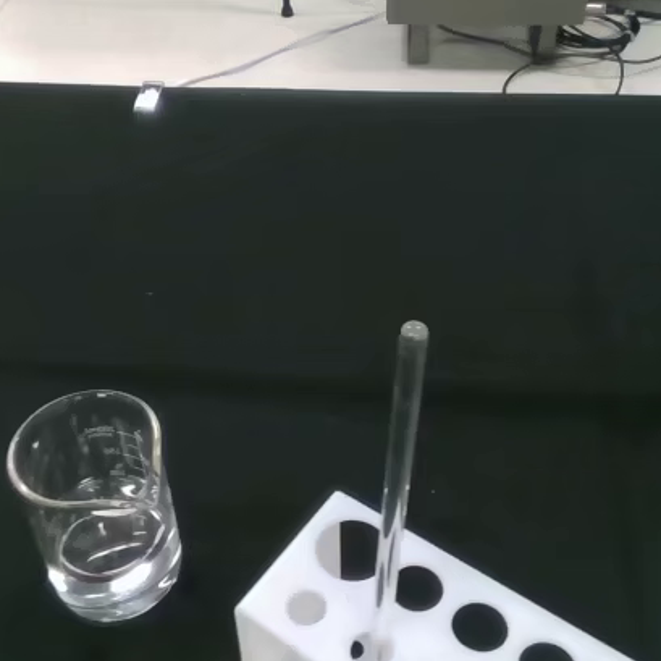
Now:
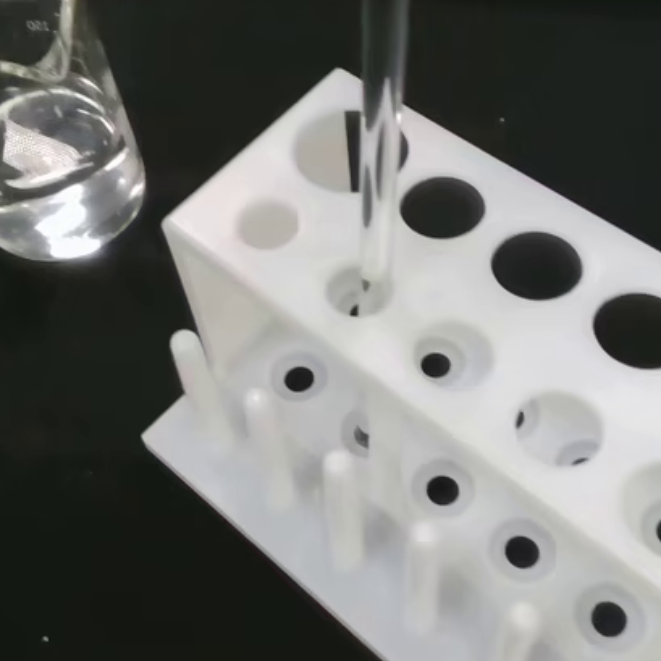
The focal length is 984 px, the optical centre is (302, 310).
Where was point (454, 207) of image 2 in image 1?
[421, 585]
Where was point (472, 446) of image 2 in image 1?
out of view
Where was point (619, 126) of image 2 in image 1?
[513, 494]
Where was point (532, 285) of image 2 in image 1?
[478, 639]
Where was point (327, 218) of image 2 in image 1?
[344, 601]
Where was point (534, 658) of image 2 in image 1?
out of view
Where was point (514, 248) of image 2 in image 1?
[463, 613]
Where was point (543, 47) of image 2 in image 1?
[453, 435]
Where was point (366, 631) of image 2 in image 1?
out of view
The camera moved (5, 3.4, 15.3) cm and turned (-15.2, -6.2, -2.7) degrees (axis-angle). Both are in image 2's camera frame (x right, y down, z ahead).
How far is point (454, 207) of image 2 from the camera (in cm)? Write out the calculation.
Match in image 1: (421, 585)
Lens distortion: small
With the camera's turn undone = (421, 585) rotated by (15.2, 6.2, 2.7) degrees = (518, 327)
Parallax in y = 327 - 207 = 120 px
Pixels from centre = 327 - 310 = 17 px
Depth = (focal length * move down - pixels from centre * move ahead) / parallax = (984 * 3.4 - 17 * 15.3) / 120 = (3345.6 - 260.1) / 120 = 3085.5 / 120 = 25.7 cm
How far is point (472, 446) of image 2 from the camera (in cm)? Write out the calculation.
Match in image 1: out of view, so can't triangulate
Estimated depth: about 21.3 cm
